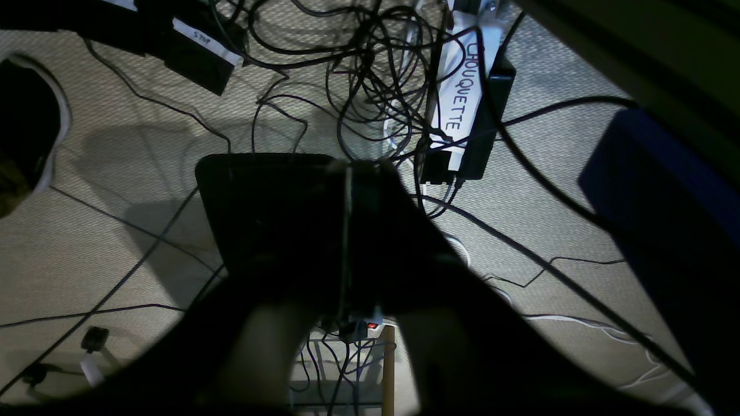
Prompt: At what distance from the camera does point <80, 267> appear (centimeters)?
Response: 78.3cm

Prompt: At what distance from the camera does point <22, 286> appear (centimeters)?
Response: 83.5cm

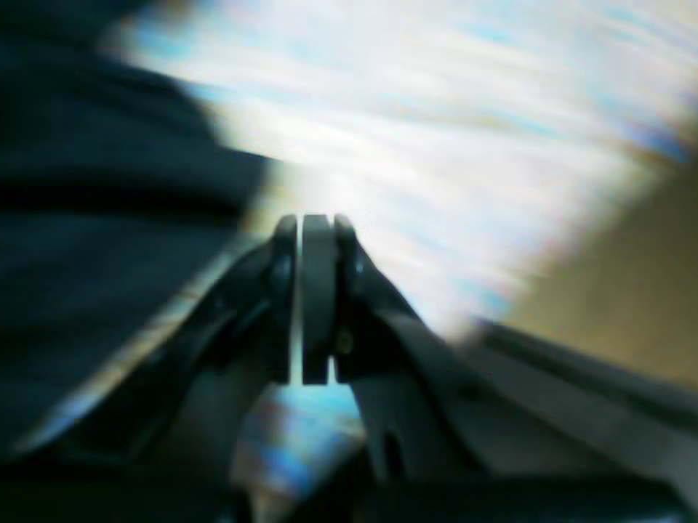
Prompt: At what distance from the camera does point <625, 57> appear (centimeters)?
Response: 14.0cm

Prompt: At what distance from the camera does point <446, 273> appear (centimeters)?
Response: 13.8cm

